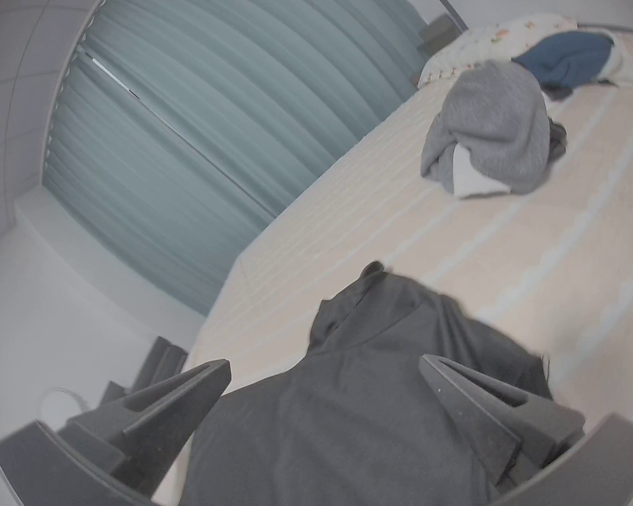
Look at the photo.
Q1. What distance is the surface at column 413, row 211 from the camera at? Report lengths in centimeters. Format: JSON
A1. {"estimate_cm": 32.2}

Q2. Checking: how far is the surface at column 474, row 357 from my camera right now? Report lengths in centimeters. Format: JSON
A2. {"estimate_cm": 12.8}

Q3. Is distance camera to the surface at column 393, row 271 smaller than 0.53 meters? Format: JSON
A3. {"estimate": true}

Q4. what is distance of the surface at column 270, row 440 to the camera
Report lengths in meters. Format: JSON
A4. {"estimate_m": 0.212}

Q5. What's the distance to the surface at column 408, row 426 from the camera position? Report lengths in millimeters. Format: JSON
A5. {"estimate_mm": 134}

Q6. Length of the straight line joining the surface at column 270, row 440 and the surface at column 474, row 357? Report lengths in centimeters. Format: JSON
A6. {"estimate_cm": 26.2}

